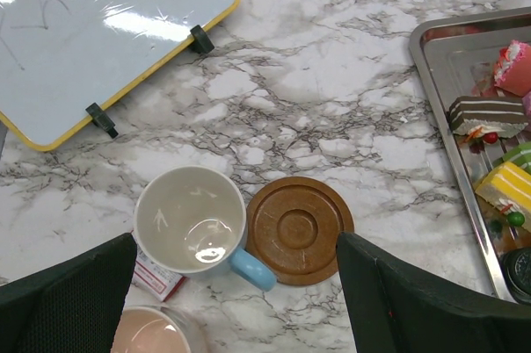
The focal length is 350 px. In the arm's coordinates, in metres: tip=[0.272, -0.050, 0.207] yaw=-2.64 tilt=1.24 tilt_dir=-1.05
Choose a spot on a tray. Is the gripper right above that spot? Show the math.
Tray: at (455, 50)
Going straight down, the gripper lands at: (250, 274)
Offset right in the picture ≈ 0.241 m
Offset up in the picture ≈ 0.269 m
Picture right, in the arm's axes = (cos(yaw), sin(yaw)) = (cos(-2.64), sin(-2.64)) = (-0.877, -0.481)
Picture up, in the arm's axes = (-sin(yaw), cos(yaw)) = (0.481, -0.877)
Move = offset right · picture right + offset up · picture up = 0.241 · (-0.877, -0.481) + 0.269 · (0.481, -0.877) = (-0.082, -0.352) m
Target = tip + move = (0.272, -0.050) + (-0.082, -0.352) = (0.190, -0.402) m
Length of the move = √((-0.082)² + (-0.352)²) = 0.361 m
Lined up (within 0.02 m)? 0.361 ≥ 0.02, so no
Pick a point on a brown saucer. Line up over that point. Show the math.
Brown saucer: at (297, 215)
Going straight down, the gripper lands at: (250, 274)
Offset right in the picture ≈ 0.042 m
Offset up in the picture ≈ 0.070 m
Picture right, in the arm's axes = (cos(yaw), sin(yaw)) = (cos(-2.64), sin(-2.64)) = (-0.877, -0.481)
Picture up, in the arm's axes = (-sin(yaw), cos(yaw)) = (0.481, -0.877)
Move = offset right · picture right + offset up · picture up = 0.042 · (-0.877, -0.481) + 0.070 · (0.481, -0.877) = (-0.003, -0.082) m
Target = tip + move = (0.272, -0.050) + (-0.003, -0.082) = (0.269, -0.132) m
Length of the move = √((-0.003)² + (-0.082)²) = 0.082 m
Lined up before the move (within 0.02 m)? 0.082 ≥ 0.02, so no
